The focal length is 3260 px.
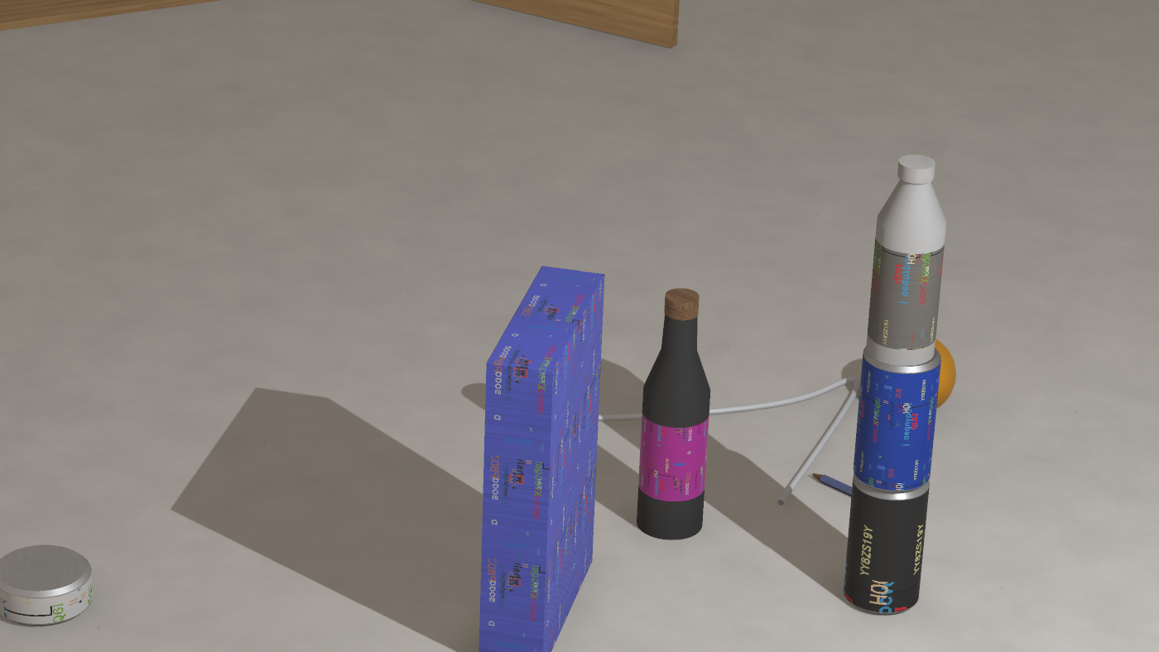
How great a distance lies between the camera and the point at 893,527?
2797 mm

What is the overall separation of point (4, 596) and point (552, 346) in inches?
20.69

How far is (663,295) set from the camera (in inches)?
133.59

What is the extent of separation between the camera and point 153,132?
3726 millimetres

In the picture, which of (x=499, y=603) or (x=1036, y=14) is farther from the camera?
(x=1036, y=14)

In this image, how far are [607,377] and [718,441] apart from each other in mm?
163

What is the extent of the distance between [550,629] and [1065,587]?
0.478 meters

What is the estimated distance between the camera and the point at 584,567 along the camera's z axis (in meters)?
2.871

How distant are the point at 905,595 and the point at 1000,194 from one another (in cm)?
92.8

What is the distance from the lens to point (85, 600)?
279.0cm

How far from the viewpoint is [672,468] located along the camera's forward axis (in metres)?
2.911

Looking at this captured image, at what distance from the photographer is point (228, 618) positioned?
2798mm

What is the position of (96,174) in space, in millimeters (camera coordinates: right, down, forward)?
(-535, -168, 3617)

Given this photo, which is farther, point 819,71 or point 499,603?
point 819,71

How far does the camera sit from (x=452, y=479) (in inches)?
119.25

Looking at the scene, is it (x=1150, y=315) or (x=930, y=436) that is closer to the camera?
(x=930, y=436)

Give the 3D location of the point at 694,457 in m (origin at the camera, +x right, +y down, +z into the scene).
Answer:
(0.102, 0.117, 2.912)
